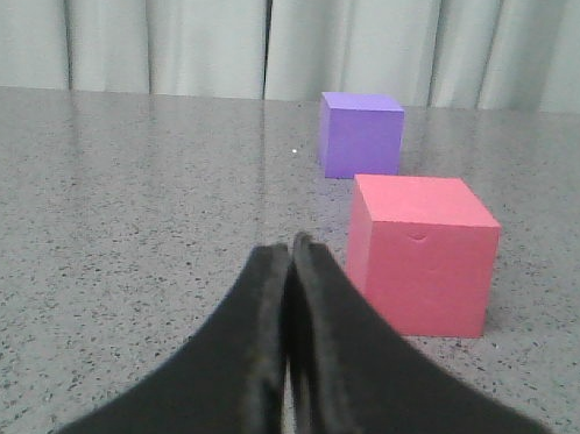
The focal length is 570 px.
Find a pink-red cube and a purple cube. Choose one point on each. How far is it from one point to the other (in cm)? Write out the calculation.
Pink-red cube: pixel (423, 239), depth ≈ 26.1 cm
Purple cube: pixel (361, 126), depth ≈ 46.1 cm
Offset in the image plane ≈ 6.0 cm
Depth offset = 46.1 − 26.1 = 20.0 cm
Distance = √(offset in the image plane² + depth offset²) = √(6.0² + 20.0²) = 20.9 cm
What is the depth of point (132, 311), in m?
0.283
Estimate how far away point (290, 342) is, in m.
0.106
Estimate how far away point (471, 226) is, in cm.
25.9
